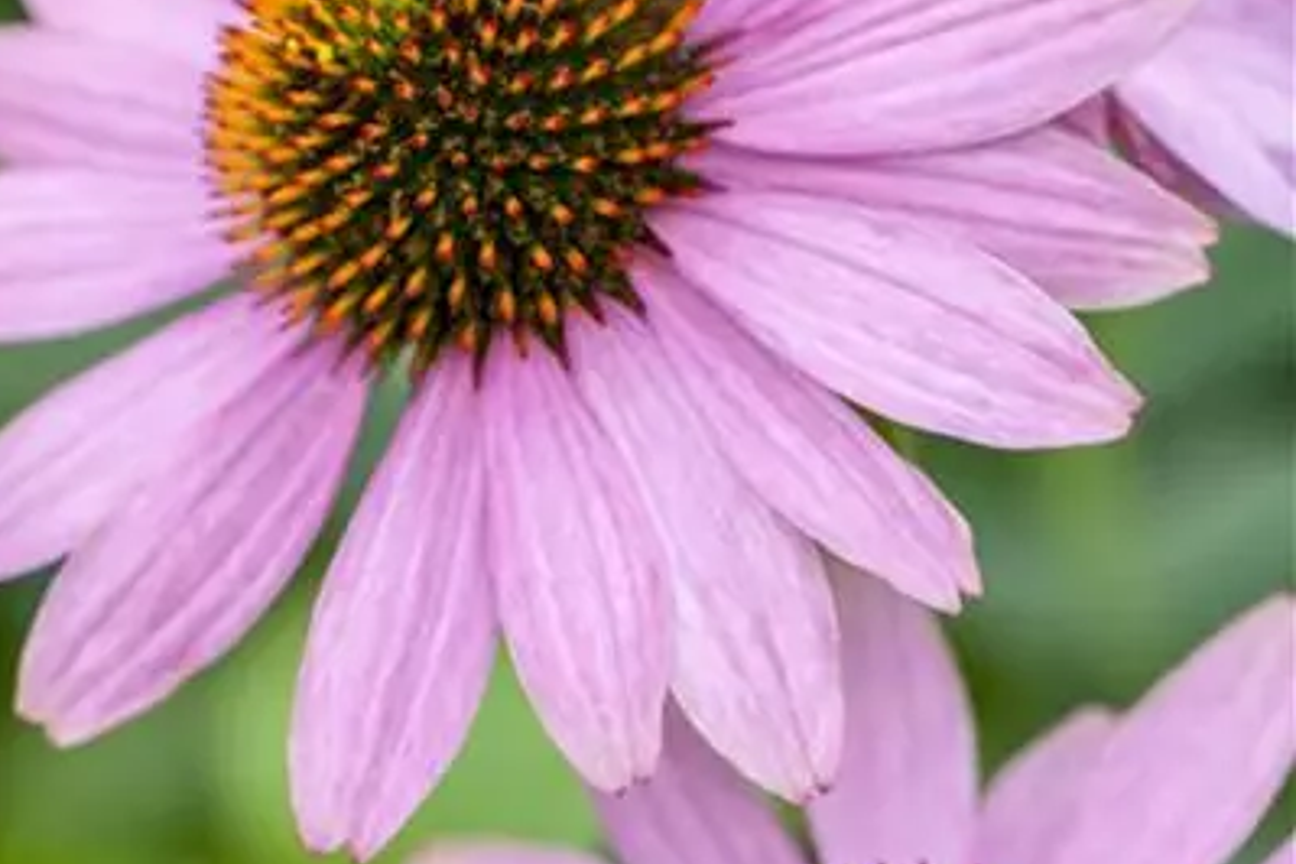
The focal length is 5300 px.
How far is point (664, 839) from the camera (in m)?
0.342
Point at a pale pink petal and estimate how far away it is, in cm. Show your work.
Position in the image: (397, 635)
Edge pixels: (352, 849), (462, 362)
Size in pixels = sqrt((462 - 352)^2 + (849 - 362)^2) = 499 px
Real size: about 3.1 cm
Distance = focal length * real size / size in pixels = 5300 * 3.1 / 499 = 32.9 cm
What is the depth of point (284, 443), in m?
0.344
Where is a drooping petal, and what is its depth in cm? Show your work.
Position in the image: (1024, 212)
Edge pixels: (719, 160), (1206, 245)
Size in pixels = sqrt((1206 - 719)^2 + (245 - 160)^2) = 494 px
Real size: about 3.0 cm
Distance = focal length * real size / size in pixels = 5300 * 3.0 / 494 = 32.2 cm
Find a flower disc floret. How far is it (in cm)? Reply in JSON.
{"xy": [459, 108], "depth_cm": 34.4}
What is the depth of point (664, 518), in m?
0.326
